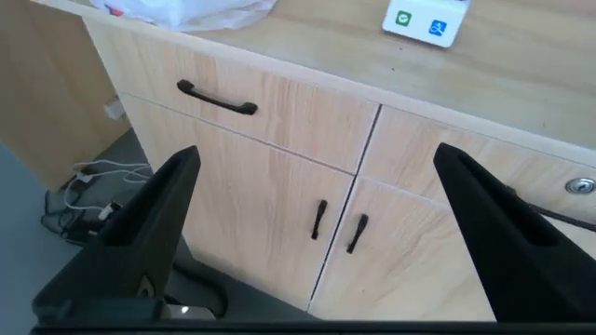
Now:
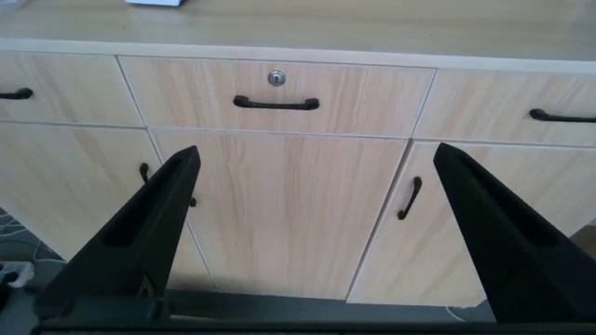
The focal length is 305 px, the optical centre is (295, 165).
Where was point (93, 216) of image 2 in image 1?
[237, 221]
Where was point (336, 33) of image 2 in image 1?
out of view
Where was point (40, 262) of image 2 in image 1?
hidden
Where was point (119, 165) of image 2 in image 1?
[306, 197]
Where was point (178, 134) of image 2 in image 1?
[401, 195]
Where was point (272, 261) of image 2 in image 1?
[388, 314]
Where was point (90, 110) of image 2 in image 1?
[322, 148]
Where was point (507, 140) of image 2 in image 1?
out of view
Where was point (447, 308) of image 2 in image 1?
out of view
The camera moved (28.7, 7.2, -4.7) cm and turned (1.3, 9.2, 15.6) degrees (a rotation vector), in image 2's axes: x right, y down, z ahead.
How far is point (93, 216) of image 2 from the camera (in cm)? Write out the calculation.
Match in image 1: (237, 221)
Lens distortion: small
With the camera's turn undone = (237, 221) rotated by (-1.3, -9.2, -15.6) degrees = (204, 252)
Shift in x = 204 - 93 = 111 px
Pixels from centre = 204 - 295 = -91 px
Depth = (focal length · move right - pixels from centre · move ahead) / shift = (305 · 28.7 - (-91) · (-4.7)) / 111 = (8753.5 - 427.7) / 111 = 8325.8 / 111 = 75.0 cm
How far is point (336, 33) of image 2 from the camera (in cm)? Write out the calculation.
Match in image 1: out of view, so can't triangulate
Depth ≈ 43.5 cm
